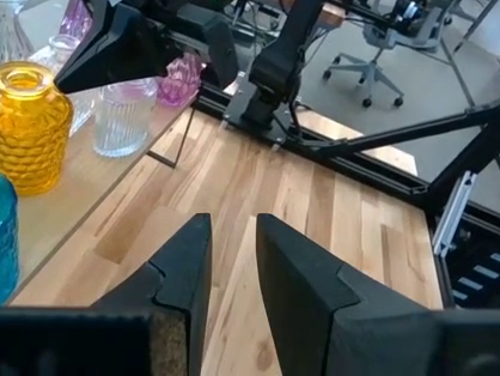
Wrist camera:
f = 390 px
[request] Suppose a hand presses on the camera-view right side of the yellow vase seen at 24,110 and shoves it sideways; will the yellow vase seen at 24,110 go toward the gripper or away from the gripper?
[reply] away from the gripper
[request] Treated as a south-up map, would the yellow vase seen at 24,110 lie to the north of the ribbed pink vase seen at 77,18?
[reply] yes
